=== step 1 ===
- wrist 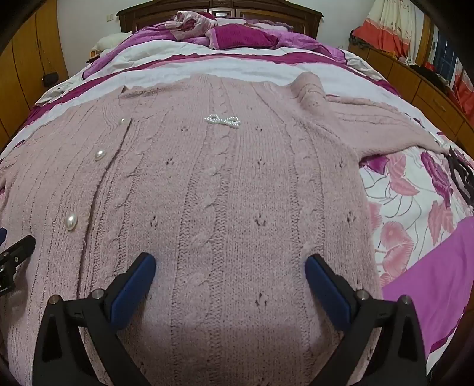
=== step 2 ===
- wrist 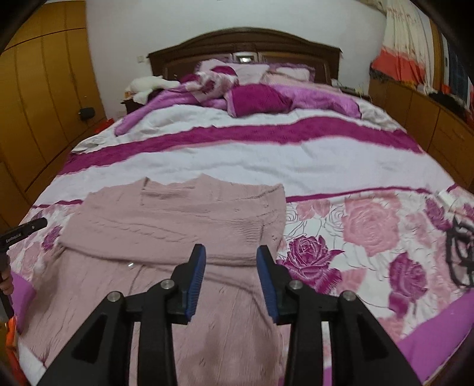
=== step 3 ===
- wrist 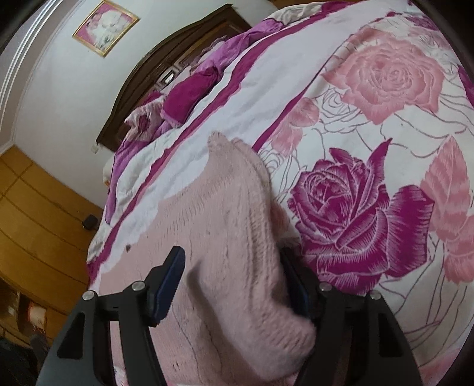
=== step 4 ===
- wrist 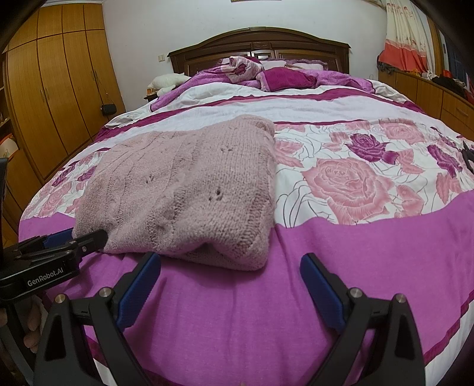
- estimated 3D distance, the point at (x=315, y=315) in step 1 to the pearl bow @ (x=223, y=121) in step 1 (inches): 7.0
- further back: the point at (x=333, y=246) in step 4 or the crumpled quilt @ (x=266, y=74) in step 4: crumpled quilt @ (x=266, y=74) in step 4
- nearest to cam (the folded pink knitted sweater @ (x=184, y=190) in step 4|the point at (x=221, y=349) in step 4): point at (x=221, y=349) in step 4
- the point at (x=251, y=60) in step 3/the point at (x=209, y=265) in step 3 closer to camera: point at (x=209, y=265) in step 3
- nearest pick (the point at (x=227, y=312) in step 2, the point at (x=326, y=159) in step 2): point at (x=227, y=312) in step 2
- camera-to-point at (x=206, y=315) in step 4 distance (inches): 3.9
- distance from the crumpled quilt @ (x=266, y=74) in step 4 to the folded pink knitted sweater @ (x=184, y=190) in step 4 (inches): 32.3
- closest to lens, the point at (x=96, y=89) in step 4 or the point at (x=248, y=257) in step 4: point at (x=248, y=257) in step 4
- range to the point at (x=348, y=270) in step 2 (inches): 7.6
